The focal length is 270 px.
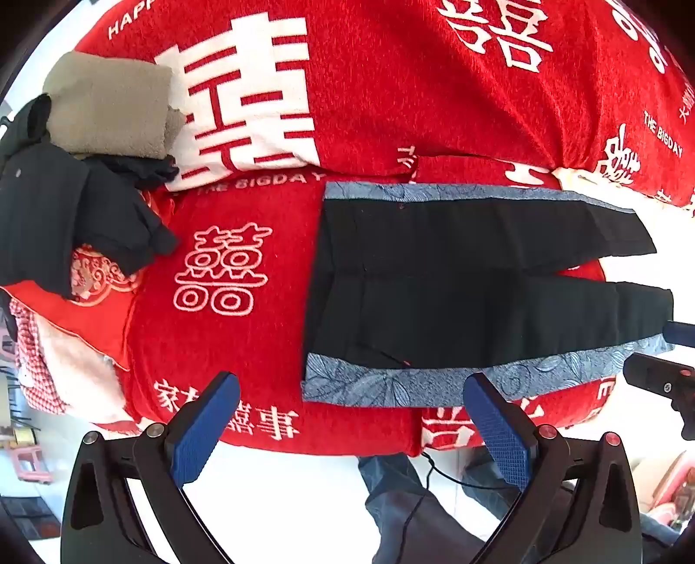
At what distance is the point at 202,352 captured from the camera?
0.403 m

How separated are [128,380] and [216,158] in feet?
1.692

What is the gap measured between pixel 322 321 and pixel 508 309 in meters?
0.278

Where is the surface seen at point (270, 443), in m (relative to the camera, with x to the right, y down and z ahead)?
(-0.139, 0.256, 0.397)

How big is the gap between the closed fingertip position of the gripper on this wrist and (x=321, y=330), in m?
0.246

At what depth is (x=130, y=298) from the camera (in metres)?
0.421

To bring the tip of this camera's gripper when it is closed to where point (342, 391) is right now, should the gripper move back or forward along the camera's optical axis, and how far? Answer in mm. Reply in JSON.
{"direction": "forward", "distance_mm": 223}

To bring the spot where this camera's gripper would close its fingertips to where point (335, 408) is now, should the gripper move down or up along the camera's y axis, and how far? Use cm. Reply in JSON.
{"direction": "down", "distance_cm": 13.6}

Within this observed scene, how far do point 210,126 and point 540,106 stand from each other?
2.243 feet

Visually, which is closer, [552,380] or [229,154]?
[552,380]

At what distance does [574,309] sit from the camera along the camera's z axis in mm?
333

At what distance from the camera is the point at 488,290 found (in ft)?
1.213

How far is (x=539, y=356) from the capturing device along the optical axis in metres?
0.332

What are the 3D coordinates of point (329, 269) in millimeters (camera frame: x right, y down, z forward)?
(-33, -39, 411)

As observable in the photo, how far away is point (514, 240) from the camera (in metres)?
0.408

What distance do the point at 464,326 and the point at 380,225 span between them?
0.218m

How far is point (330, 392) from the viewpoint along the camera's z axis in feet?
1.149

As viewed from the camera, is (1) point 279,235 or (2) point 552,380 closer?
(2) point 552,380

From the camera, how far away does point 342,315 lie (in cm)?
37.9

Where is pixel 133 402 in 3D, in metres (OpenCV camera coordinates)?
(-0.490, 0.242, 0.417)

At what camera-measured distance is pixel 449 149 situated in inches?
18.75

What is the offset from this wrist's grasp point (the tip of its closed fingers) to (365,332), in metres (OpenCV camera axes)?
(0.021, 0.019, 0.243)

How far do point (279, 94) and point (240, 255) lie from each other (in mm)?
323

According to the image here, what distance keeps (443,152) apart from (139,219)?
634 millimetres
